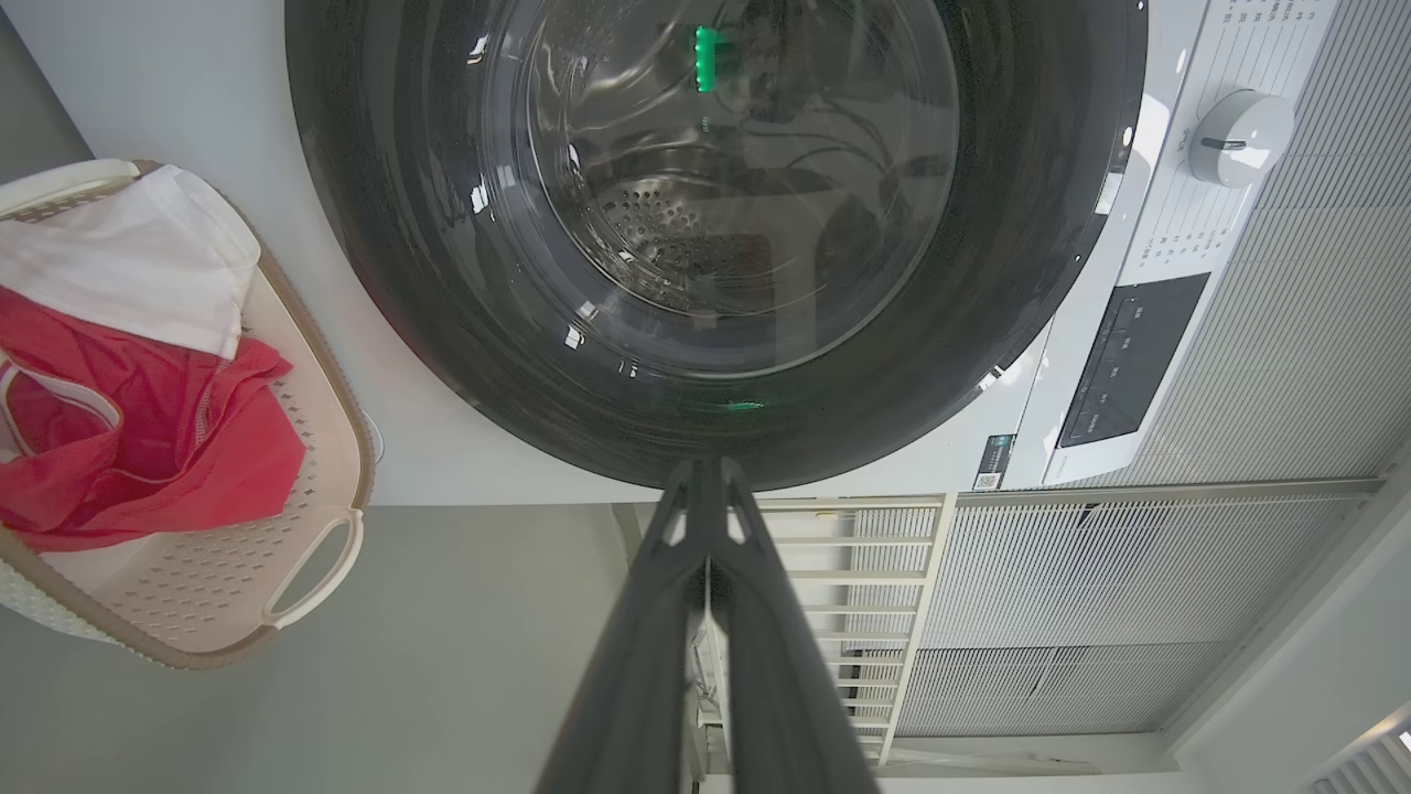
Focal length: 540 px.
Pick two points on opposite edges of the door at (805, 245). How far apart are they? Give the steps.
Real size ~ 49.4 cm
Opposite edges: (343, 245), (1092, 245)
Size in the image = 1092 - 343 = 749 px
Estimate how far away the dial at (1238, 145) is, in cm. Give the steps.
Real size ~ 5.7 cm
Opposite edges: (1227, 187), (1254, 91)
Size in the image = sqrt((1254 - 1227)**2 + (187 - 91)**2) = 100 px
Distance = focal length * real size / size in the image = 540 * 5.7 / 100 = 30.8 cm
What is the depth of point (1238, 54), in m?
0.306
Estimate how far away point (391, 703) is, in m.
0.704
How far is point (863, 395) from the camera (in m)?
0.418
